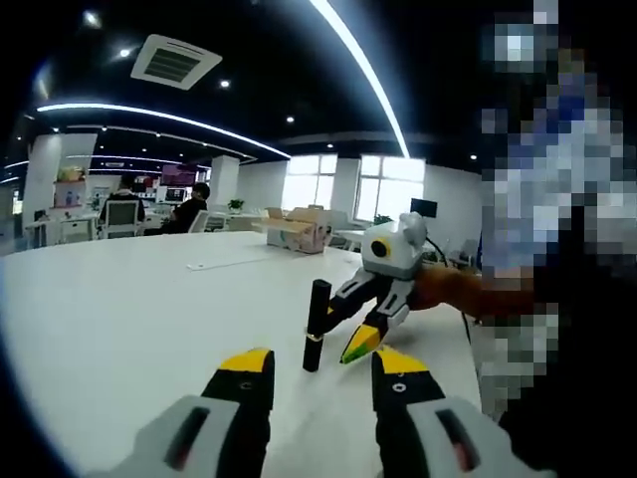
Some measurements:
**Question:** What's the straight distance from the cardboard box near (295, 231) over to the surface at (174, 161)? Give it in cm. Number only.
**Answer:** 673.8

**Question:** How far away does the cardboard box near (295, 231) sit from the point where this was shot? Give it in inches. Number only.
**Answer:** 30.1

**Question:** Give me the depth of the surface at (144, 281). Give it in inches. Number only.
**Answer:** 12.8

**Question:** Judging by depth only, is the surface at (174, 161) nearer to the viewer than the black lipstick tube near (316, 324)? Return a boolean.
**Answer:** false

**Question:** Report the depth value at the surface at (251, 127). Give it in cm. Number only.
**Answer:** 376.2

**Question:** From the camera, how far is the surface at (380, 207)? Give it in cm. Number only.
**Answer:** 493.7

